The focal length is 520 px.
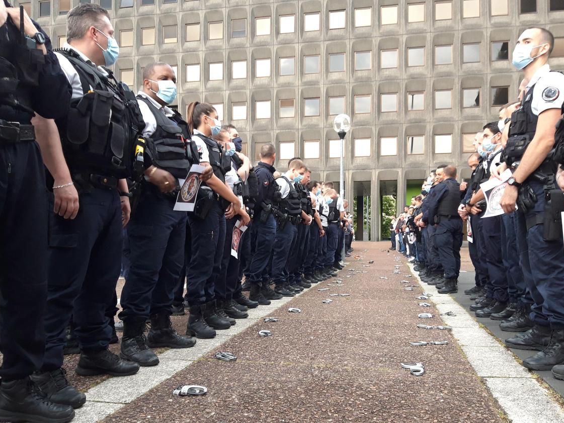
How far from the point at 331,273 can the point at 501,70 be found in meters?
25.6

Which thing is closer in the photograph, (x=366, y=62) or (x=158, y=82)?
(x=158, y=82)

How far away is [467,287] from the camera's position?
9.10m

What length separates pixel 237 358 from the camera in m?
3.78

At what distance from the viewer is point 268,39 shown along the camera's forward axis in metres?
35.6

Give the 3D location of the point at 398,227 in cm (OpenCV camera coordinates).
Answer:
(522, 70, 2324)

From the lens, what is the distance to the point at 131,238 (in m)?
3.88

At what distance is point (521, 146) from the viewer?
4.16 m

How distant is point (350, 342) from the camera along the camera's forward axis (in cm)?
437

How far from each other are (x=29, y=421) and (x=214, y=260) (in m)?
2.66

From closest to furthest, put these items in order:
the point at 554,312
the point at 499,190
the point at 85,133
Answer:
the point at 85,133, the point at 554,312, the point at 499,190

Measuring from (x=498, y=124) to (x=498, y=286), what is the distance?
6.37 feet

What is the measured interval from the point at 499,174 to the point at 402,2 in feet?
104

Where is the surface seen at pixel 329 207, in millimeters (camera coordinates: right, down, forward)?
(1154, -86, 12703)

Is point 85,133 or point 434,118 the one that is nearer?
point 85,133

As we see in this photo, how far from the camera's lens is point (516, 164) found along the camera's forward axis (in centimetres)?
432

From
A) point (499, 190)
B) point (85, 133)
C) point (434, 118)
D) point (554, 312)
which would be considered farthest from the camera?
point (434, 118)

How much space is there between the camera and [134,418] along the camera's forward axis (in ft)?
8.37

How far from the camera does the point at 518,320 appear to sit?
16.4ft

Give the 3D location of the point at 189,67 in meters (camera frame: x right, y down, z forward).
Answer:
(-6.55, -10.22, 37.01)

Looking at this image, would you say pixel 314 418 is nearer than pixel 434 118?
Yes

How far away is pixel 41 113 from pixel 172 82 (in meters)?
1.95

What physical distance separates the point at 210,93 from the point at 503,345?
34.2 m
